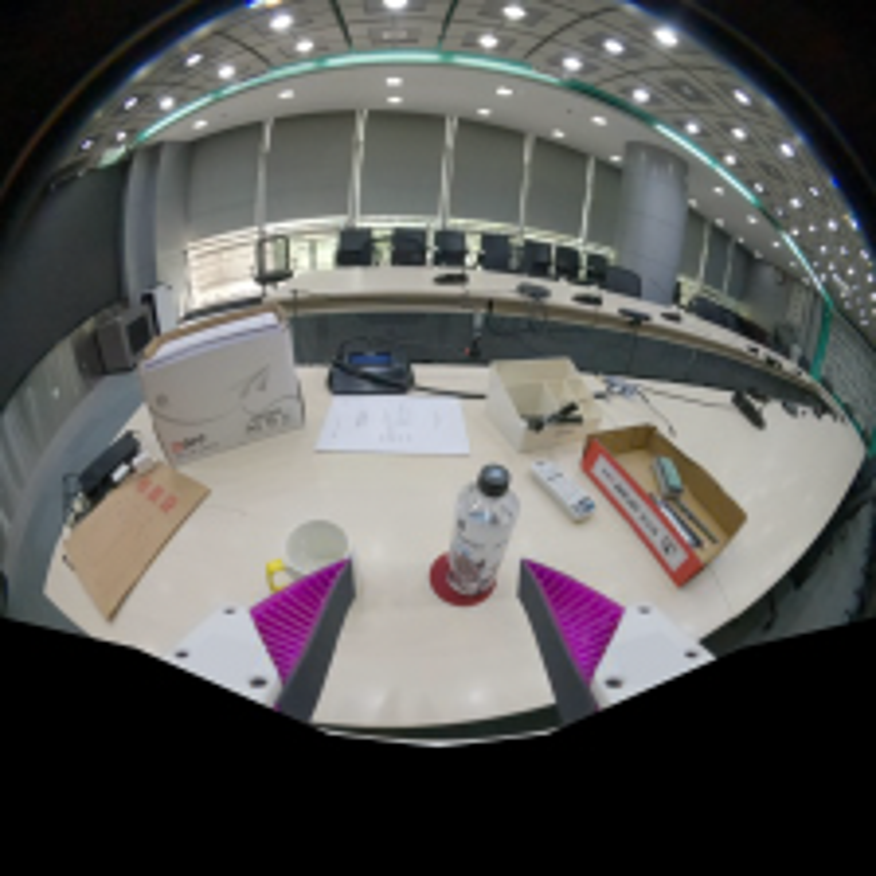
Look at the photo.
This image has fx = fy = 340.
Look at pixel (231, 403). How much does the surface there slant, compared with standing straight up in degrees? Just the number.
2
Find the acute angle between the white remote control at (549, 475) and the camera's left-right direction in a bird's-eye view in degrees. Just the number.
65
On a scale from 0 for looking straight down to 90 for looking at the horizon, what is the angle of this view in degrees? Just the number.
53
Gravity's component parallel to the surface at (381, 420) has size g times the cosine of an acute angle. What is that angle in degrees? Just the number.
89
